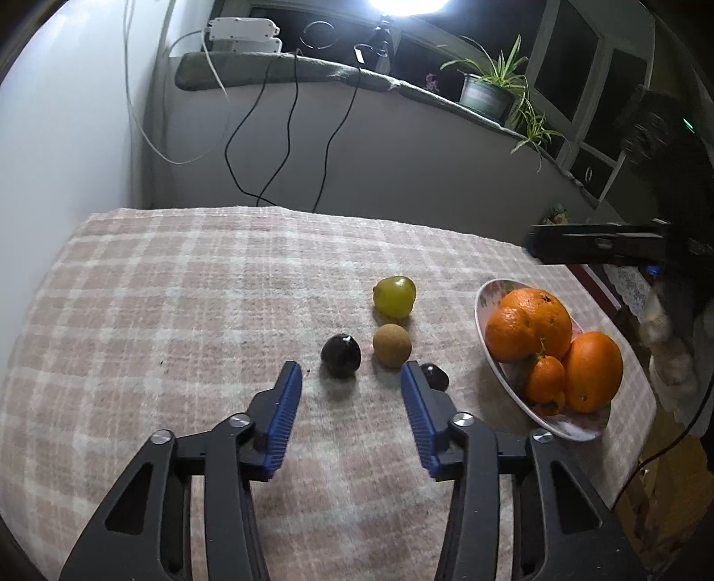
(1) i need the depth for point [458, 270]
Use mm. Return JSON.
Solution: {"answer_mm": 299}
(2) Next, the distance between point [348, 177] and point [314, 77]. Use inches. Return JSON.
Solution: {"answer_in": 9.2}
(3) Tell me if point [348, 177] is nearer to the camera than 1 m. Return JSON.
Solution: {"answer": true}
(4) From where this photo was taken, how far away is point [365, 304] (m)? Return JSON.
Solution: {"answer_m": 0.218}
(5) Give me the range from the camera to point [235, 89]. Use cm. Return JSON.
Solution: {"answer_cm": 35.0}
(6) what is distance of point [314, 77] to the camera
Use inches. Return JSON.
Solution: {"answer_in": 14.9}
